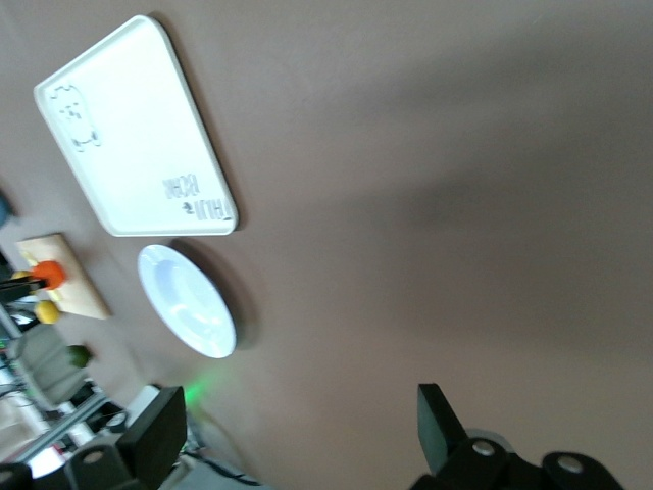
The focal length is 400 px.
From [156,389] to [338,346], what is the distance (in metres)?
0.741

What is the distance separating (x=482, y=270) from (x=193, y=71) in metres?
0.367

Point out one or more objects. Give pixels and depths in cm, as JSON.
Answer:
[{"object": "plate", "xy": [187, 300], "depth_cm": 68.8}]

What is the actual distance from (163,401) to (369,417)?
1.558 feet

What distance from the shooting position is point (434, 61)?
291 millimetres

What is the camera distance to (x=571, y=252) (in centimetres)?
30.0

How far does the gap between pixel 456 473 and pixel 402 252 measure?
303mm

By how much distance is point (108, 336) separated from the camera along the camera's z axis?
1.099 m

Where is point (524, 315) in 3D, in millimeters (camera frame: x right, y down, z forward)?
(173, 61, 346)

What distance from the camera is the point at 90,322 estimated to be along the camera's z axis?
3.738 feet

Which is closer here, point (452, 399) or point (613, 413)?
point (613, 413)

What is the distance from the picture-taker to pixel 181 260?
23.01 inches

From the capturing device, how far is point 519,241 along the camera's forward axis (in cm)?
31.9

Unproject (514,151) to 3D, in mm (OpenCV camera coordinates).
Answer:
(137, -70, 290)

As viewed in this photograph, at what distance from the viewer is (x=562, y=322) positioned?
33.0 cm

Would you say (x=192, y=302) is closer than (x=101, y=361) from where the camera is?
Yes

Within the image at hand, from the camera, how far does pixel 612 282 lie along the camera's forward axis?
293mm

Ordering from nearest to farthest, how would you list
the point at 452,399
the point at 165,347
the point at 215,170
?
the point at 452,399 < the point at 215,170 < the point at 165,347
